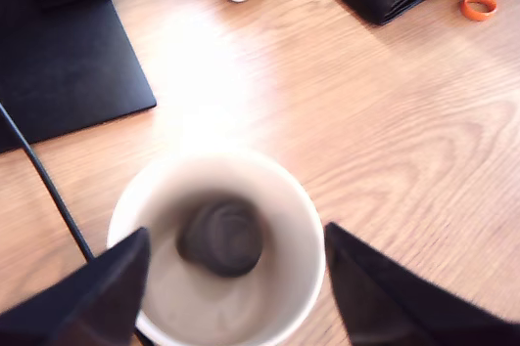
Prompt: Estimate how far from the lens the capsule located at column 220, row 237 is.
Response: 21.3 centimetres.

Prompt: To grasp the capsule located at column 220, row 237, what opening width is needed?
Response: 4.0 centimetres.

